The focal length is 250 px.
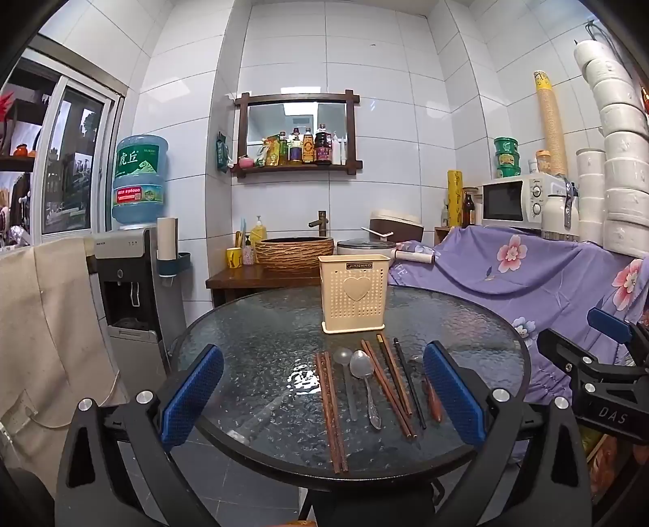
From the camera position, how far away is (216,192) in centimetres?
114.3

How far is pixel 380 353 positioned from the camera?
42.3 cm

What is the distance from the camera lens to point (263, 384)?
1.111ft

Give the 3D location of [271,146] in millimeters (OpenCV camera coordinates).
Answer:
(-299, -720, 1273)

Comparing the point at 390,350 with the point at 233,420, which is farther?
the point at 390,350

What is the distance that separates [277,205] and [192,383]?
1429 mm

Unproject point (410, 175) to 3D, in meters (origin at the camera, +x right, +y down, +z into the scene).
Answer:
(0.554, -0.624, 1.439)

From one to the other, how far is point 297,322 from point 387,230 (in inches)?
33.43

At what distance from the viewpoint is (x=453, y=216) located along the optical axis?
1.33 m

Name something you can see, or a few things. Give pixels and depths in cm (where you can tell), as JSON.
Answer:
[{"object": "single black chopstick", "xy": [410, 385], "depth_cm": 31.9}, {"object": "round glass table", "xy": [252, 324]}, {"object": "cream perforated utensil holder", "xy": [353, 293], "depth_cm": 49.8}, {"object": "water dispenser", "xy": [134, 260]}, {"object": "translucent plastic spoon", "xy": [346, 373], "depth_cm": 36.7}]

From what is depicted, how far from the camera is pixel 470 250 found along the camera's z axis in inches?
41.78

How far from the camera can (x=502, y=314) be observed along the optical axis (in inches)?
28.12

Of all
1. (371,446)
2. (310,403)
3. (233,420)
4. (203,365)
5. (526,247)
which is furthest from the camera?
(526,247)

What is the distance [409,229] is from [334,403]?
1133 mm

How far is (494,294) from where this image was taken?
0.78m

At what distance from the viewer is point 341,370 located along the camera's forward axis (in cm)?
37.7

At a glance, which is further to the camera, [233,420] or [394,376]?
[394,376]

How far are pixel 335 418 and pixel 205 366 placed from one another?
0.23m
